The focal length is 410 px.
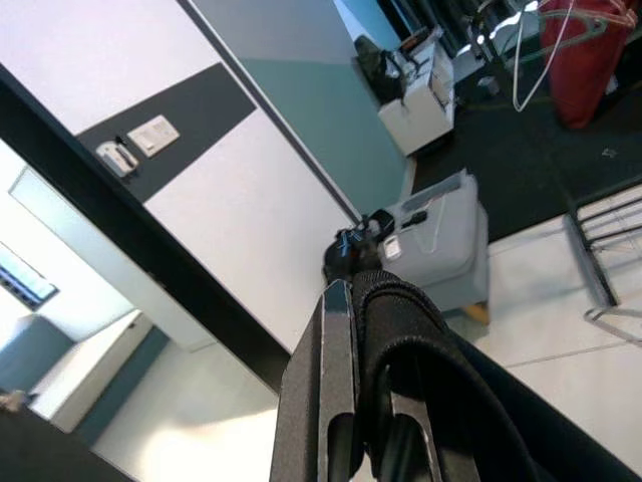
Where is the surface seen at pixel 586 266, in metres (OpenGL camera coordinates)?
(0.778, -0.080, -1.192)

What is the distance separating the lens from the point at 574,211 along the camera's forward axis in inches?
46.66

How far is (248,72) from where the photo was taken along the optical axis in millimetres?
1474

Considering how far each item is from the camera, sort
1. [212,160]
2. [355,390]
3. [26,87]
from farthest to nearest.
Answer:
[212,160] > [26,87] > [355,390]

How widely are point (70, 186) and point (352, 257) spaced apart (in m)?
0.747

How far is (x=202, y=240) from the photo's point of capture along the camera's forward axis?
1.034m

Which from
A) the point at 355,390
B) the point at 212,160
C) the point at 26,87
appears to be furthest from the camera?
the point at 212,160

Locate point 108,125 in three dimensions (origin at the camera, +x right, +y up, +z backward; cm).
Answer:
(-50.9, 27.3, -96.6)

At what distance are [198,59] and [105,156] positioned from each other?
1.767 feet

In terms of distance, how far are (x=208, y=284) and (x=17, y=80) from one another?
0.594 m

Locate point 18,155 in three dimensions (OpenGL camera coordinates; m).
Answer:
(-0.682, 0.189, -0.911)

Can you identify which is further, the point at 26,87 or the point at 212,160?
the point at 212,160

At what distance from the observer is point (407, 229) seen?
1300 mm

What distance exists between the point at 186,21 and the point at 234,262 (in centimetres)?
83.4

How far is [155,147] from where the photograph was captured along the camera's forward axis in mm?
1043

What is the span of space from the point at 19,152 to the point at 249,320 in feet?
2.134

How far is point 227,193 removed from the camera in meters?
1.159

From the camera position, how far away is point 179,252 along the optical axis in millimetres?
980

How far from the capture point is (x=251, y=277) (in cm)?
110.7

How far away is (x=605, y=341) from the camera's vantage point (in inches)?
39.45

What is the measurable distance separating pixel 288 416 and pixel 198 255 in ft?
3.239

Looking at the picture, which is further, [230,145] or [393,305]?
[230,145]

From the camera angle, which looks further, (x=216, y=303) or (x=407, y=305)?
(x=216, y=303)
